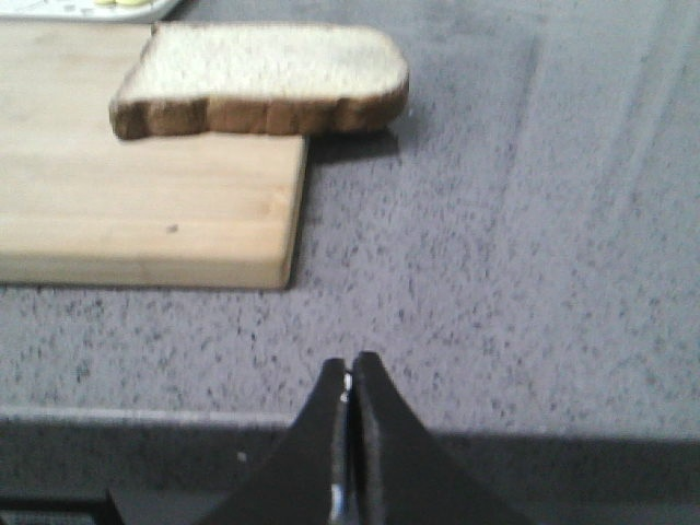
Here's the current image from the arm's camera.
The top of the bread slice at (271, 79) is 4cm above the countertop.
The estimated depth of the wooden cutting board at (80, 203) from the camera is 21cm.
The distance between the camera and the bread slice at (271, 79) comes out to 26cm.
